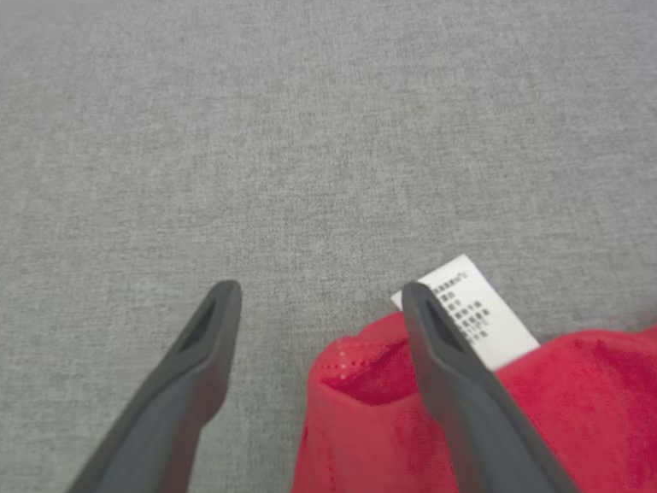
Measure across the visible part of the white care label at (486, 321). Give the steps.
Actual span ≈ 3.2 cm
Edges: (441, 266), (516, 358)
Span in pixels = √((516 − 441)² + (358 − 266)²) = 119 px
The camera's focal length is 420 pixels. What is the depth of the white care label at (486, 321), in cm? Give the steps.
Depth = focal length × actual span ÷ span in pixels = 420 × 3.2 ÷ 119 = 11.3 cm
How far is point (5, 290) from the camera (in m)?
0.147
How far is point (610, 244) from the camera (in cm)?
12.8
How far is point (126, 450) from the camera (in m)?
0.062
